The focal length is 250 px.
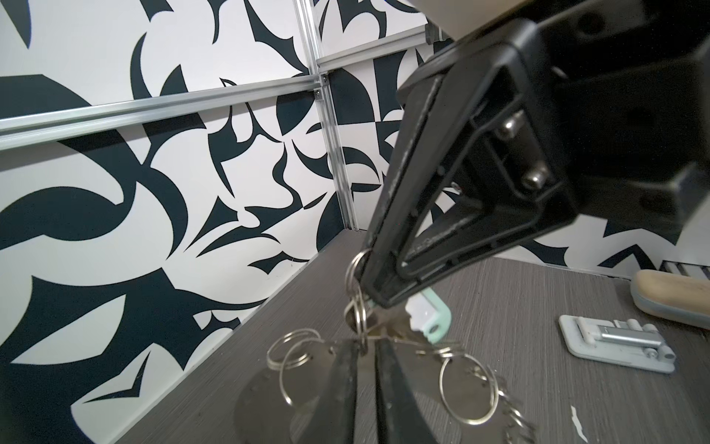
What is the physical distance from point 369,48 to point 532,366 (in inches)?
25.22

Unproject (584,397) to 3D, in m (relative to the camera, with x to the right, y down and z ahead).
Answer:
(0.277, 0.220, 0.312)

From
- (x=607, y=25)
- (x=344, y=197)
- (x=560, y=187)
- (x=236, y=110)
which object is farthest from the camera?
(x=344, y=197)

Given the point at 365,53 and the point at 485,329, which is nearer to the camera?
the point at 485,329

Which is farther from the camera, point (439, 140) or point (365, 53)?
point (365, 53)

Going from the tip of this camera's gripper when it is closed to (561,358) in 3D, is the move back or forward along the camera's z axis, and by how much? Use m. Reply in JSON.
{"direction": "forward", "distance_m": 0.262}

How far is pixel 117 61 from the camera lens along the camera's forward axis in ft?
1.196

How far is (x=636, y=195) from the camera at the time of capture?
70mm

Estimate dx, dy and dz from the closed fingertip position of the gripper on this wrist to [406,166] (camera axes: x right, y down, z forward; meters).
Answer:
(0.016, -0.066, -0.005)

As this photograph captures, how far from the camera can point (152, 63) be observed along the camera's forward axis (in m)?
0.397

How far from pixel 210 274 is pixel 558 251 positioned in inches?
29.52

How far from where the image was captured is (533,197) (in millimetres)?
84

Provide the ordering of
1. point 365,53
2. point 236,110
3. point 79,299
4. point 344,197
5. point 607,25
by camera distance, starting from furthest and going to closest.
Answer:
point 344,197
point 365,53
point 236,110
point 79,299
point 607,25

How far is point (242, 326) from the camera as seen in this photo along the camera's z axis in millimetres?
522

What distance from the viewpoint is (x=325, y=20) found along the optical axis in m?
0.615

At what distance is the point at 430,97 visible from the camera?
3.48 inches

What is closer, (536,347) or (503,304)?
(536,347)

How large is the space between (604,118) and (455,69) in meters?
0.043

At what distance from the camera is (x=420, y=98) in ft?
0.310

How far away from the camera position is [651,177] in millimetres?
66

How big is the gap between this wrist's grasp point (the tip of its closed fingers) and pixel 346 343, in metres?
0.011

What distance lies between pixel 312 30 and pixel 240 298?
0.634 meters

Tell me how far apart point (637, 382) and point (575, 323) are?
82 mm

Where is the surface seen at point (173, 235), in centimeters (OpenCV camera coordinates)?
(-34.5, 4.0, 44.7)

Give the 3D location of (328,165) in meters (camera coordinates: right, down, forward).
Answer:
(-0.108, -0.136, 0.768)

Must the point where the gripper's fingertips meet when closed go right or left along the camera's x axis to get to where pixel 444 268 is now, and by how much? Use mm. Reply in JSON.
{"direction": "right", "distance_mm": 31}

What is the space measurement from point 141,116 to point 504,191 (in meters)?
0.495
